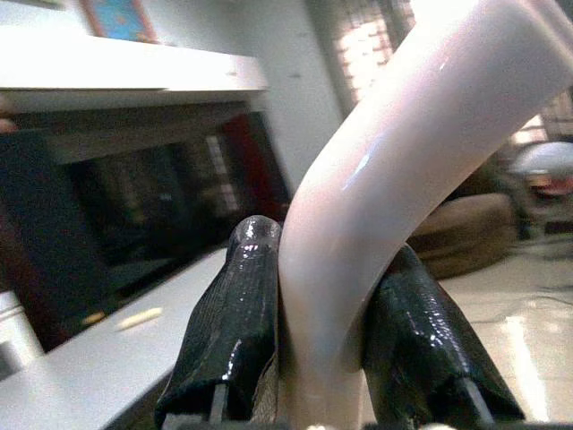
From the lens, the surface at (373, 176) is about 6.1 cm away.
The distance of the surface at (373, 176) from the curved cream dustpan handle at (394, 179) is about 0.3 cm.
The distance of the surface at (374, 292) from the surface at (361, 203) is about 1.7 cm.
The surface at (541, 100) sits 6.2 cm from the camera.
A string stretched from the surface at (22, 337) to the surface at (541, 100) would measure 128.3 cm.
